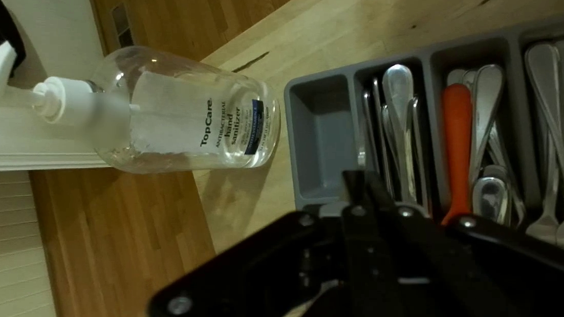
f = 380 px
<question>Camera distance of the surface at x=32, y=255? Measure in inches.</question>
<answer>86.9</answer>
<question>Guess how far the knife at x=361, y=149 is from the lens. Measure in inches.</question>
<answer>13.0</answer>
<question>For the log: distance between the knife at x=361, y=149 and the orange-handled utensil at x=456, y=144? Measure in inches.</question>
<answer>3.0</answer>
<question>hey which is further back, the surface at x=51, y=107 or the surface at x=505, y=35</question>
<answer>surface at x=505, y=35</answer>
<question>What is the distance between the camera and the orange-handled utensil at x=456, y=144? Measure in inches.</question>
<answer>12.1</answer>
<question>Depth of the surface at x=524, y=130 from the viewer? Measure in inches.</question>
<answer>11.2</answer>
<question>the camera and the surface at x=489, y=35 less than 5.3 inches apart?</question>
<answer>no</answer>
